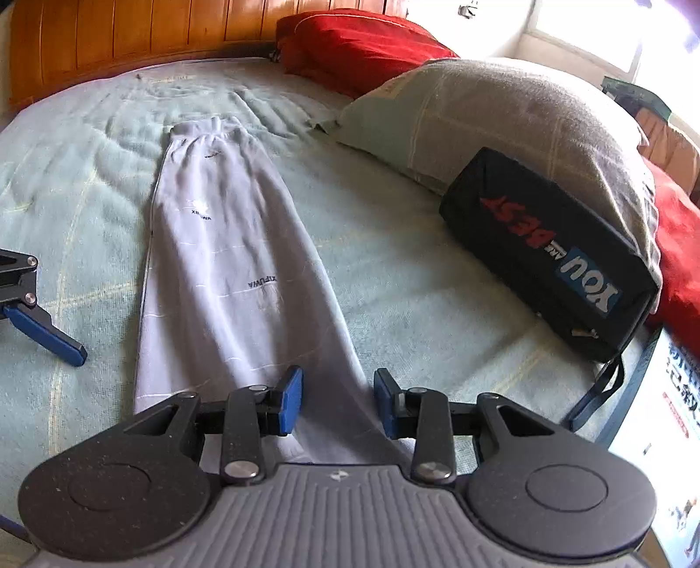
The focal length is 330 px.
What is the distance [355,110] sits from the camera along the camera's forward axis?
37.8 centimetres

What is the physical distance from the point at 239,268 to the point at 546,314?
230mm

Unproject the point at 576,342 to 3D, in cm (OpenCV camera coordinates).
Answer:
(18.3, 3.2, 20.2)

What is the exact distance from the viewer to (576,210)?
20.8cm

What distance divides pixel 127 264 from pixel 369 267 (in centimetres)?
17.1

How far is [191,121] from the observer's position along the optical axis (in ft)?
1.140

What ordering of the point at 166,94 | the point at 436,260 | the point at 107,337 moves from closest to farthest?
the point at 107,337 → the point at 436,260 → the point at 166,94

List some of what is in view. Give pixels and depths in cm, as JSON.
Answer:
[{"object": "pillow", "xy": [502, 122], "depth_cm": 26.6}, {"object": "green bed", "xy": [393, 279], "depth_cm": 22.6}]

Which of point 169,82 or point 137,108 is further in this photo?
point 169,82

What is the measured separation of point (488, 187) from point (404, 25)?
799 millimetres

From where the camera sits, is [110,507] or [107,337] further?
[107,337]

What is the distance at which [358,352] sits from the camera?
0.575 feet

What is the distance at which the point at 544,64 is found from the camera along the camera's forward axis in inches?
53.34

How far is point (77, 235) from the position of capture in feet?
0.641

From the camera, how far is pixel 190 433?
7.2 cm

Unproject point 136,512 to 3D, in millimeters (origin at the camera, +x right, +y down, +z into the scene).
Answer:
(-33, 35, 37)

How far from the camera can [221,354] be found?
0.500 feet

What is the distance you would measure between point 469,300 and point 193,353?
186 mm
